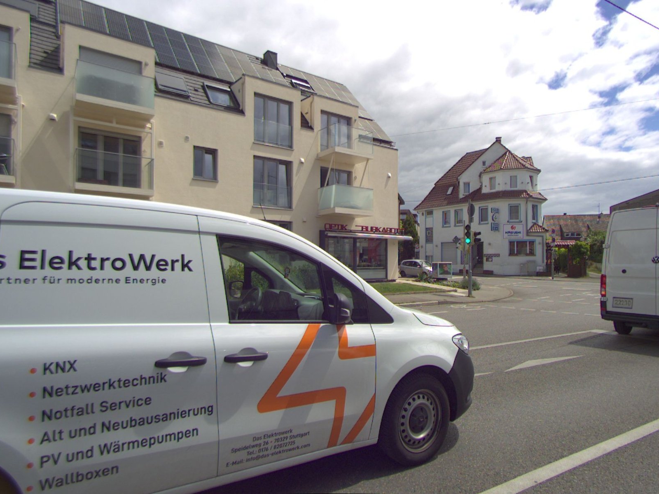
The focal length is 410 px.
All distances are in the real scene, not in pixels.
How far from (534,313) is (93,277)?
1203 cm

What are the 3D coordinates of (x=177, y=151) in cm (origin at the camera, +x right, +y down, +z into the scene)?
(-604, -366, 1634)

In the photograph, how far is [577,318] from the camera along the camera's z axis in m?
10.5

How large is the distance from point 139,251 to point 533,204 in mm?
44059

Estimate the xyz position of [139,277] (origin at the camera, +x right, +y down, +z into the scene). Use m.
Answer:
(-0.98, 0.15, 2.10)

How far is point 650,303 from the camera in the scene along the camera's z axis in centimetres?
724

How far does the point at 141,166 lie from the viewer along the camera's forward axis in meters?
15.6

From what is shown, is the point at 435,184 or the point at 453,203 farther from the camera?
the point at 435,184

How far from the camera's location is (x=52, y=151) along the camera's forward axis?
45.7 ft

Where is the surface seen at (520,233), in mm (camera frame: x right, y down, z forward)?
(18758, -1317, 39331)

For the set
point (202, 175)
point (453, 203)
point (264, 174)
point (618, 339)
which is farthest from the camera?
point (453, 203)

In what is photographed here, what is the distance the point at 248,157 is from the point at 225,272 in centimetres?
1645

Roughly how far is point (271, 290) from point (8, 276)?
2.35 m

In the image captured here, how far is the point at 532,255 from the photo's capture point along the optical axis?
39019 mm

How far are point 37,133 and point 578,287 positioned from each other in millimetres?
25328

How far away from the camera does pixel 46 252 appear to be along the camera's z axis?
6.33ft

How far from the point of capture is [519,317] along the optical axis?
10949 mm

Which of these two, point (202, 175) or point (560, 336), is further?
point (202, 175)

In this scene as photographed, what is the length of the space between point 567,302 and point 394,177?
37.5 ft

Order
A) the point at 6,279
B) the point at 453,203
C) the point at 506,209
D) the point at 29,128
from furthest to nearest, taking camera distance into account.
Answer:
1. the point at 453,203
2. the point at 506,209
3. the point at 29,128
4. the point at 6,279

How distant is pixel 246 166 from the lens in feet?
59.1

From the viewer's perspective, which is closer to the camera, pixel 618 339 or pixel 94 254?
pixel 94 254

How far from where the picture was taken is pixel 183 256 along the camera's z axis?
226 cm
